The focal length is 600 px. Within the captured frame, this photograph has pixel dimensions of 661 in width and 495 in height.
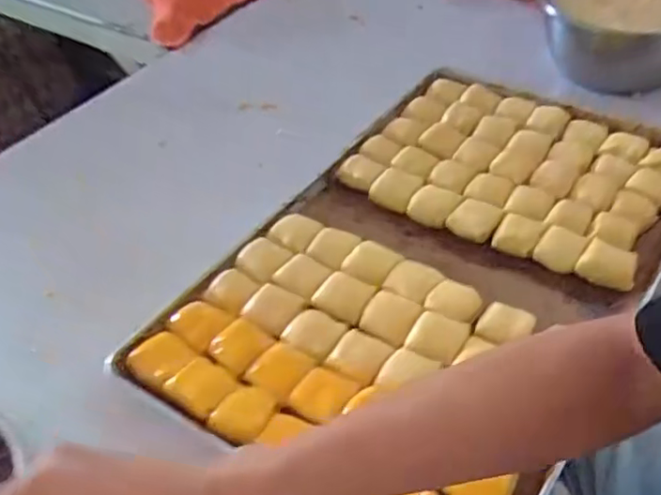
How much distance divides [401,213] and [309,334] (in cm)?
19.7

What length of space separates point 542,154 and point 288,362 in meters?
0.40

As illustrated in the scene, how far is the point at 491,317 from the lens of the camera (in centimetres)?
54.2

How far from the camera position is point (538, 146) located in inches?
27.70

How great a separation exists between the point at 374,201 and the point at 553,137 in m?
0.23

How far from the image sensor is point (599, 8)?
2.830ft

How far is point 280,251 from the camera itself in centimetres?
63.7

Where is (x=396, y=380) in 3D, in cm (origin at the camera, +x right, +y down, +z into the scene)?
(5.8, 11.5, 50.3)

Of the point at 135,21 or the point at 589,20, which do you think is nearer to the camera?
the point at 589,20

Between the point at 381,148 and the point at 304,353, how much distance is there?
306 millimetres

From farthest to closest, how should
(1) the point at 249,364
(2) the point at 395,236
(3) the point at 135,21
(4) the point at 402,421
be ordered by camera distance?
(3) the point at 135,21
(2) the point at 395,236
(1) the point at 249,364
(4) the point at 402,421

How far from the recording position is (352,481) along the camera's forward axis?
295 millimetres

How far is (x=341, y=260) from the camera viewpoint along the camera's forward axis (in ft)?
2.08

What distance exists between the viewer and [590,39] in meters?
0.75

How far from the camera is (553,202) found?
2.122 feet

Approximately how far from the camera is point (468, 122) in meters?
0.76

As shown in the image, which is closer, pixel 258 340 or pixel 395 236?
pixel 258 340

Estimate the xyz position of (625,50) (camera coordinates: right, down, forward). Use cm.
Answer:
(38.7, -25.7, 77.0)

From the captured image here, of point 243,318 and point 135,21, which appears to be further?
point 135,21

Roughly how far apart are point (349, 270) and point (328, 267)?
26 mm

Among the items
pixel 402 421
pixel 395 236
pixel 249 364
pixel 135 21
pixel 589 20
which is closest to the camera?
pixel 402 421

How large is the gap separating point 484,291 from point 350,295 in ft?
0.45

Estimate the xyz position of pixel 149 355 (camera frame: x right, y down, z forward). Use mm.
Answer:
(-159, 100, 559)
